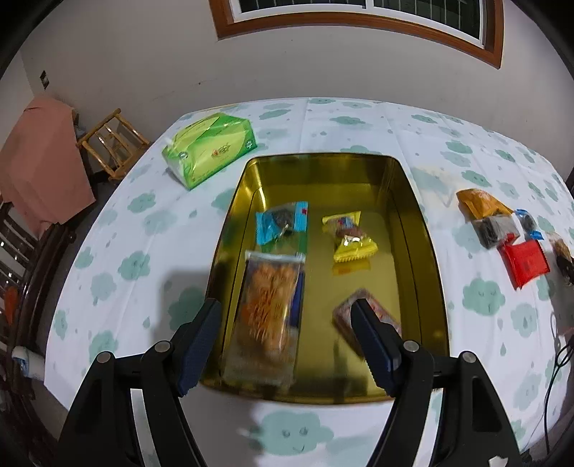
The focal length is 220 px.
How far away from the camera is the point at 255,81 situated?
929mm

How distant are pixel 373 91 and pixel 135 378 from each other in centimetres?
127.5

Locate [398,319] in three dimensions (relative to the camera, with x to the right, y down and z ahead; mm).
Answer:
(99, 67, 170)

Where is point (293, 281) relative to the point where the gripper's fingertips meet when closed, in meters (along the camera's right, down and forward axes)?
(0.006, -0.007, 0.036)

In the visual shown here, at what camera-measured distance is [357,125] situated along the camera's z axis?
0.357 meters

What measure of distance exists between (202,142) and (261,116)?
19.8 centimetres

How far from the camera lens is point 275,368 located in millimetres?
143

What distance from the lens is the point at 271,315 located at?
151mm

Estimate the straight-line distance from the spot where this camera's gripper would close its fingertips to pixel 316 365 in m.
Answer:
0.074

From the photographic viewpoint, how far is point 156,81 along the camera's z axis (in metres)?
0.907

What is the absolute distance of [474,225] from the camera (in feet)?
0.688

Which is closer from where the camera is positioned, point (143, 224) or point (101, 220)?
point (143, 224)

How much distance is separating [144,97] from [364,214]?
61.80 inches

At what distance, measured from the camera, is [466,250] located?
194 mm

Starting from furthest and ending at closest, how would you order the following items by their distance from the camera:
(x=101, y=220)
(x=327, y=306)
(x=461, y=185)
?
(x=101, y=220), (x=461, y=185), (x=327, y=306)

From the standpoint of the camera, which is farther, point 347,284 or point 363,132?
point 363,132

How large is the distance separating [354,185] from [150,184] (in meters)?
0.344

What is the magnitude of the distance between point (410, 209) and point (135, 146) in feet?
5.791

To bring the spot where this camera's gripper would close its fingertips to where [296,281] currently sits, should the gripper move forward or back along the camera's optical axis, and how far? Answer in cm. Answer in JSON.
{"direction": "forward", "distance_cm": 4.0}

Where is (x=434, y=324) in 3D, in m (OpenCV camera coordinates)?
(0.114, 0.061, 0.133)

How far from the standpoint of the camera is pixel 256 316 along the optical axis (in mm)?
152

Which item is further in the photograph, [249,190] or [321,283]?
[249,190]

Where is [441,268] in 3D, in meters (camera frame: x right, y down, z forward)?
(0.162, 0.025, 0.189)

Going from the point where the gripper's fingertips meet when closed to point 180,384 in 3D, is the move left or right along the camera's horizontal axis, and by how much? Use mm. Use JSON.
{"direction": "left", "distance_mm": 36}

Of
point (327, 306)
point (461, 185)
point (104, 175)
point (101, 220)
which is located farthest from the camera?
point (104, 175)

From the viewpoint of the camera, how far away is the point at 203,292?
8.27 inches

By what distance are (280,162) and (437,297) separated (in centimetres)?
21.1
